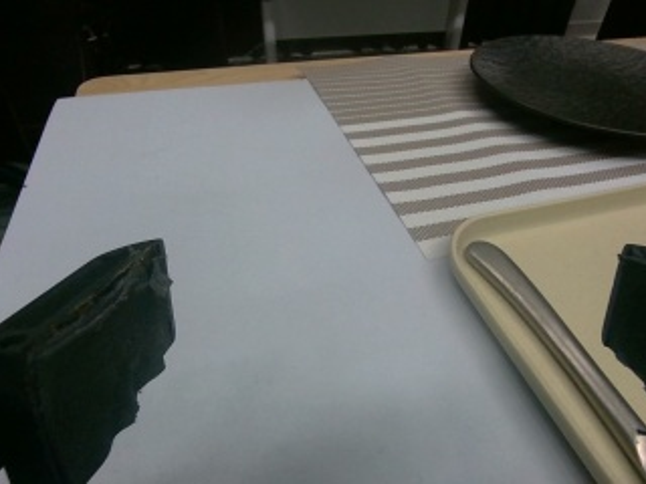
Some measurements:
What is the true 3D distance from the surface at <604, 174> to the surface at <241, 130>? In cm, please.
25.5 centimetres.
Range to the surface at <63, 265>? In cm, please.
22.1 centimetres.
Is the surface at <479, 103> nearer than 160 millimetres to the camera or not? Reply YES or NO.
NO.
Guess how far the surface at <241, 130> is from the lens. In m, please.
0.324 metres.
